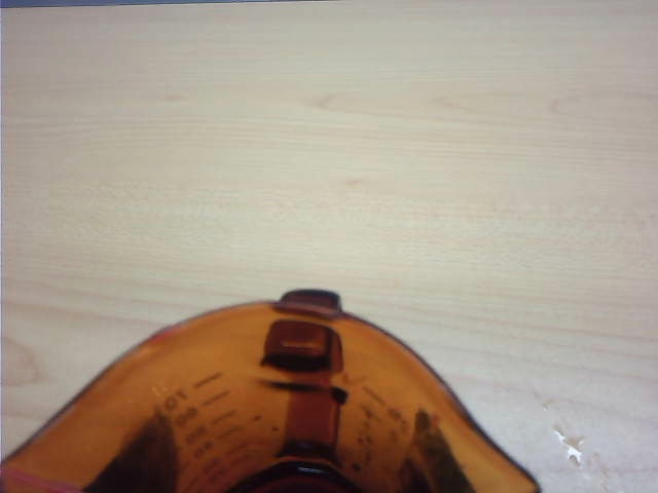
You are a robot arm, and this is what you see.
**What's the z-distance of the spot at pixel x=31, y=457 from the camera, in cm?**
The spot at pixel x=31, y=457 sits about 6.5 cm away.

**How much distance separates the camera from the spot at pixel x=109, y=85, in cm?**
31.7 cm or so.

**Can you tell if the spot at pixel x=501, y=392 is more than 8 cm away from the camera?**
yep

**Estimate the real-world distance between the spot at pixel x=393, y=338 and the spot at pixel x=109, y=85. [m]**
Close to 0.274 m.

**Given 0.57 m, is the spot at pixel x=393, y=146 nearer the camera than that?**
yep

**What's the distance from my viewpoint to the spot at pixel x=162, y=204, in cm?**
That's 21.3 cm.

